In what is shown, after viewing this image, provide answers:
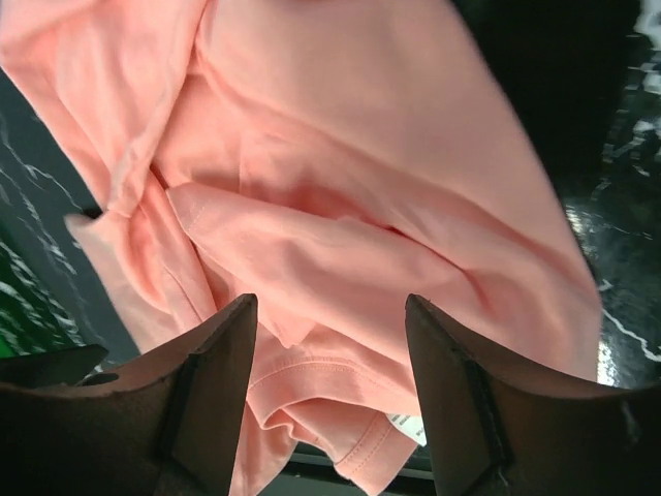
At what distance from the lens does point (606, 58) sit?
12.6 centimetres

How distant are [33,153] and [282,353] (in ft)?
0.699

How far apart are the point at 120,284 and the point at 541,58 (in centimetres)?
29.5

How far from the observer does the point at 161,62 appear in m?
0.175

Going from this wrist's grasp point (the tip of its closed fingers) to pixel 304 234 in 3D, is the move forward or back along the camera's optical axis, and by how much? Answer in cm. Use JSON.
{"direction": "forward", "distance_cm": 2.7}

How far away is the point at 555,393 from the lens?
62 mm

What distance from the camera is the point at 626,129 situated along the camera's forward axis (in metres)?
0.133

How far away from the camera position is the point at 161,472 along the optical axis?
0.070 metres

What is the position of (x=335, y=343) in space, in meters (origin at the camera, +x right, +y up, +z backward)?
(0.000, -0.049, -0.218)

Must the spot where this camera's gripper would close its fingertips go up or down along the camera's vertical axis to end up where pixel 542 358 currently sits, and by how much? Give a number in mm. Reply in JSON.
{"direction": "down", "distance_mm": 22}

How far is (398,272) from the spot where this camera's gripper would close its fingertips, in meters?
0.039

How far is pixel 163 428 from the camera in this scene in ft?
0.231

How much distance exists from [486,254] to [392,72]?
7.8 cm

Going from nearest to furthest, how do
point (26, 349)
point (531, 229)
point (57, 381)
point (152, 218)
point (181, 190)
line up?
point (531, 229), point (181, 190), point (152, 218), point (57, 381), point (26, 349)

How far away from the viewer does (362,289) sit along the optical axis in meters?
0.179

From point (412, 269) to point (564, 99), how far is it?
82 millimetres

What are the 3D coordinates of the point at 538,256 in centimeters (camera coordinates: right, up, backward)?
(7.9, -0.2, -15.6)

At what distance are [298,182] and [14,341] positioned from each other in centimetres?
44.8

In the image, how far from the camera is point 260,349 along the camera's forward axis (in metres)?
0.241

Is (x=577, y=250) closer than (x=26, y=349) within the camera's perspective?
Yes

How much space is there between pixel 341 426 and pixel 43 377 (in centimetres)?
23.6

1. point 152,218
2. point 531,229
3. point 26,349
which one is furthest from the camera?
point 26,349

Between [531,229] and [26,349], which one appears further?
[26,349]

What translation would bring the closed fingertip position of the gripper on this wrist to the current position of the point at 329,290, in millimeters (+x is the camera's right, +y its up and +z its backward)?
(0, 2, -31)

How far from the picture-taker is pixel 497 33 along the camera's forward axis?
5.28 inches

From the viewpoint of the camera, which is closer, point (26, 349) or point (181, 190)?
point (181, 190)

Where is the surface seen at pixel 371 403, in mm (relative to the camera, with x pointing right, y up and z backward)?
(19, -80, -214)
